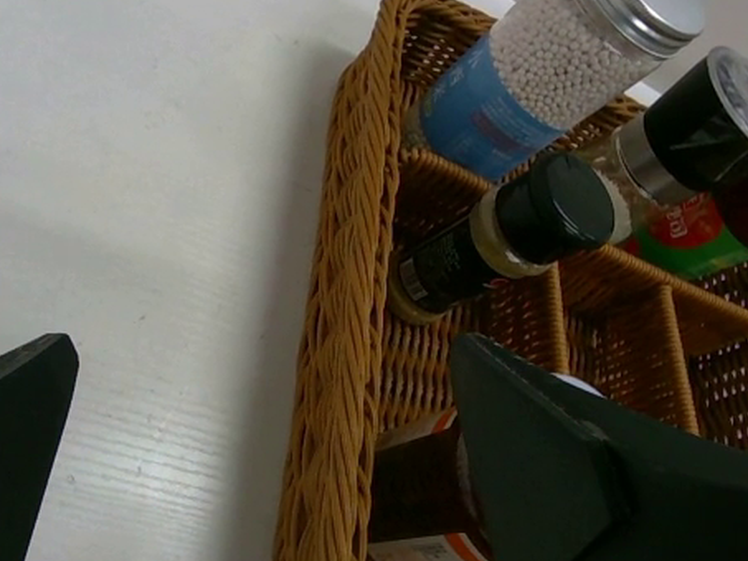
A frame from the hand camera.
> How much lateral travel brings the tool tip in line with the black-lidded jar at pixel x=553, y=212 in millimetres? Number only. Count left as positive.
-104
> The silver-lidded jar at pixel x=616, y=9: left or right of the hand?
right
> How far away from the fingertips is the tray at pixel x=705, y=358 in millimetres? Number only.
371
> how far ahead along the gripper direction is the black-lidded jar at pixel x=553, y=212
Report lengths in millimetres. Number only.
84
